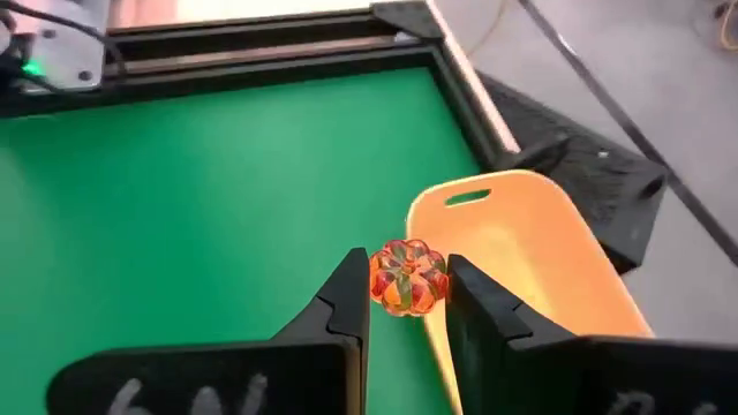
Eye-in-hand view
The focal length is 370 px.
The difference in camera distance, the point at (x=14, y=155) minus the point at (x=74, y=283), is 3.7 cm.
The difference in camera distance, the point at (x=589, y=117) minus the point at (x=190, y=81), is 125.8 cm.
The difference in camera distance, the point at (x=302, y=195) minus the point at (x=390, y=344), is 4.4 cm.
The difference in camera distance, the orange tray at (x=525, y=271) minus the small orange-red pumpkin trinket at (x=408, y=284), is 16.0 cm.
The segment joining the point at (x=390, y=344) and the orange tray at (x=525, y=271) has a length of 10.5 cm.
Looking through the camera, the point at (x=9, y=161) is about 26.0 cm away.
The Euclidean distance from the point at (x=74, y=283) to the small orange-red pumpkin trinket at (x=408, y=284) measures 23.3 cm.
